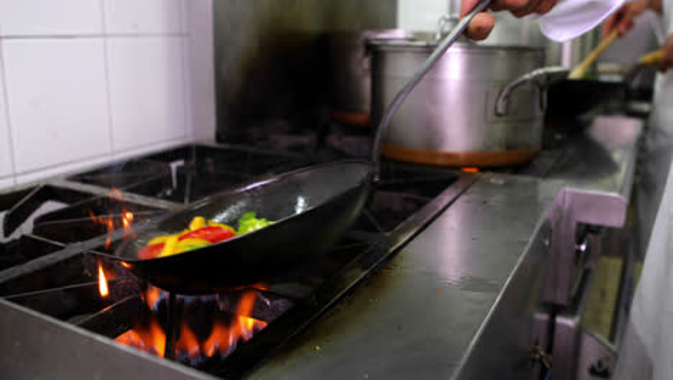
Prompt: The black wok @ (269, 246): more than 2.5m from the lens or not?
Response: no

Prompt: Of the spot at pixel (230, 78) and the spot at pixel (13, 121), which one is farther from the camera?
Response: It's the spot at pixel (230, 78).

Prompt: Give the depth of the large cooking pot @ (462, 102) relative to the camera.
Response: Close to 1.7m.

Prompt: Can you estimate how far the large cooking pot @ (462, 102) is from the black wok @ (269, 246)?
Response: Around 0.8m, point to point.

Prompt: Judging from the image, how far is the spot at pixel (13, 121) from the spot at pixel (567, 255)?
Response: Approximately 1.1m.

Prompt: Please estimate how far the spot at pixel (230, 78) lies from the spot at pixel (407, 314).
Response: About 1.1m apart.

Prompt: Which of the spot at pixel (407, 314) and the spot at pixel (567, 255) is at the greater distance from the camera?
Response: My answer is the spot at pixel (567, 255).

